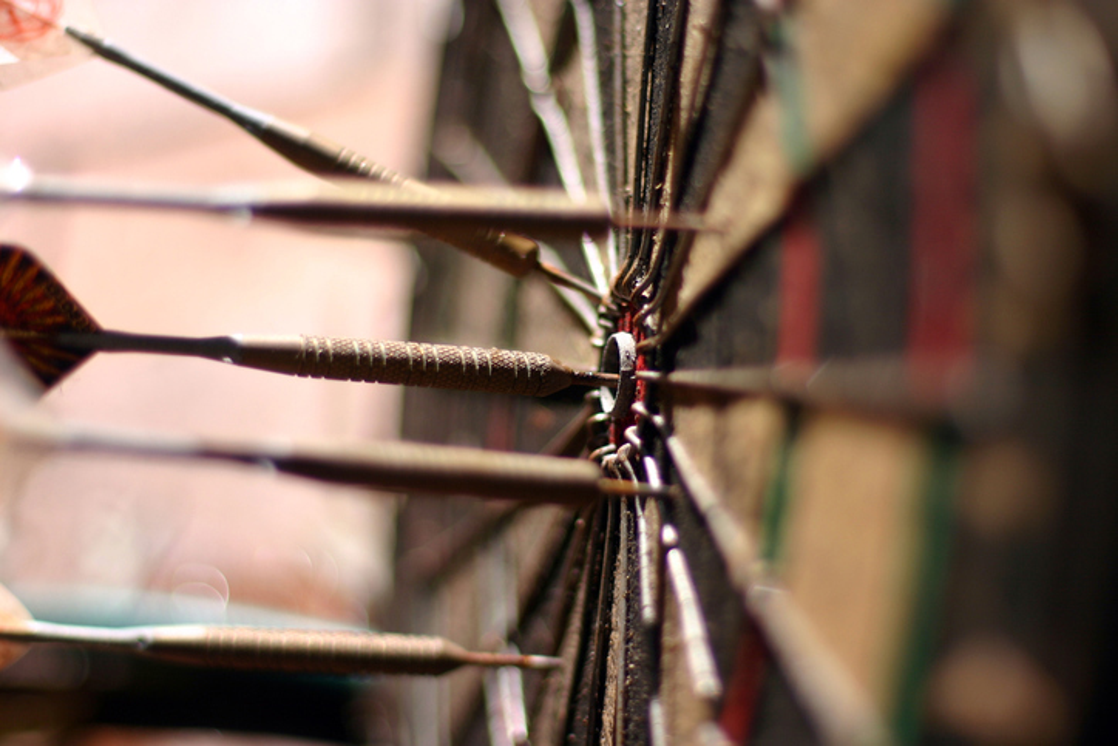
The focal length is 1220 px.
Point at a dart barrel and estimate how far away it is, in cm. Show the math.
Pixel: (409, 363)
Opposite edges: (240, 351), (576, 379)
Apparent size = sqrt((576 - 240)**2 + (379 - 351)**2) = 337 px
Real size ~ 4.9 cm
Depth = focal length * real size / apparent size = 1220 * 4.9 / 337 = 17.7 cm
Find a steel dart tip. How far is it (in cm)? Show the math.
Pixel: (514, 661)
Opposite edges: (468, 658), (561, 663)
Apparent size = sqrt((561 - 468)**2 + (663 - 658)**2) = 93 px
Real size ~ 1.7 cm
Depth = focal length * real size / apparent size = 1220 * 1.7 / 93 = 22.3 cm
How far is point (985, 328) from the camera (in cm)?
11.4
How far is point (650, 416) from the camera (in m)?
0.19
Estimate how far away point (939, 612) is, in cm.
11.8
